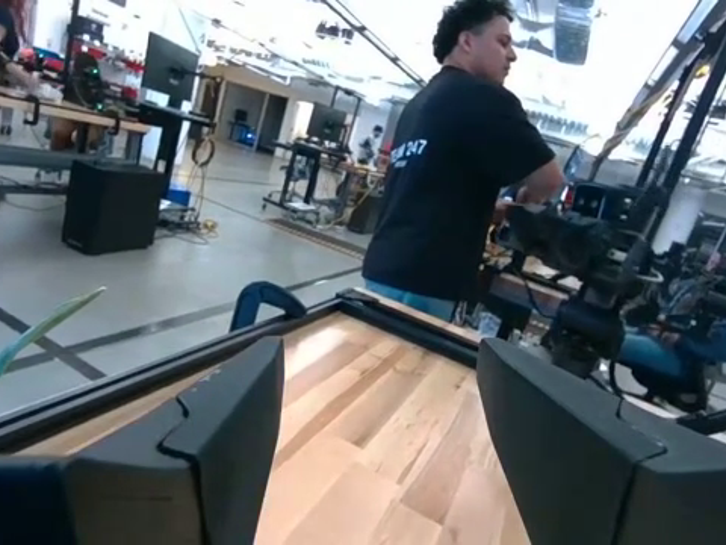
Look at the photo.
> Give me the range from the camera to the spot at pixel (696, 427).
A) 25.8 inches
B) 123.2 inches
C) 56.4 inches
A) 25.8 inches
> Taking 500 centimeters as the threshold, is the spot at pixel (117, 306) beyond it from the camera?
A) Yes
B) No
B) No
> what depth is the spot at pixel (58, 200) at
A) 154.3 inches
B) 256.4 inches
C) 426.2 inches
A) 154.3 inches
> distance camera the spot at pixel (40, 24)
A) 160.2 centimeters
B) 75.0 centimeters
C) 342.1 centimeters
C) 342.1 centimeters
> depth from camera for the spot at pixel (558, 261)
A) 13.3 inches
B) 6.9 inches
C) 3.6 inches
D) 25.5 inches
D) 25.5 inches
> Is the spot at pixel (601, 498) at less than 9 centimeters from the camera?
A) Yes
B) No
A) Yes
